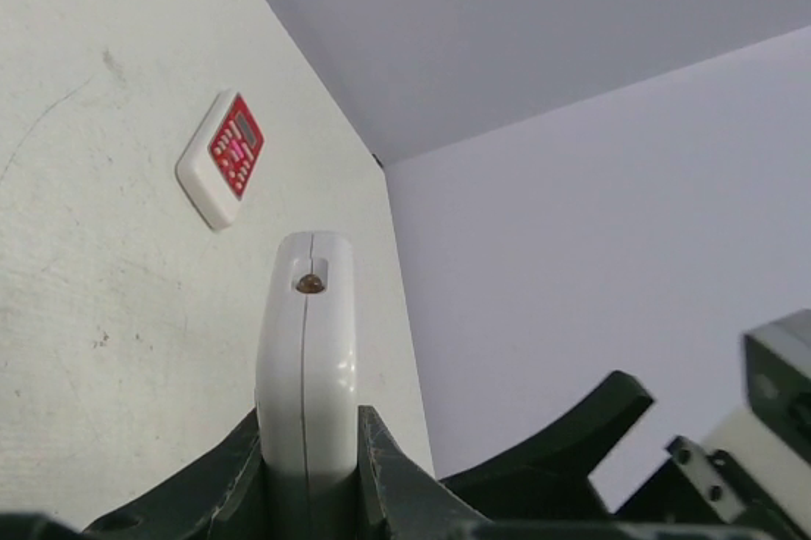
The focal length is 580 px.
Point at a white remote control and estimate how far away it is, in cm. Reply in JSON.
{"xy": [306, 364], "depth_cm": 9.2}
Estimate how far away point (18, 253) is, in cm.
24.7
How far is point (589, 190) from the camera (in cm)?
84.4
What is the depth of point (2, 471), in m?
0.219
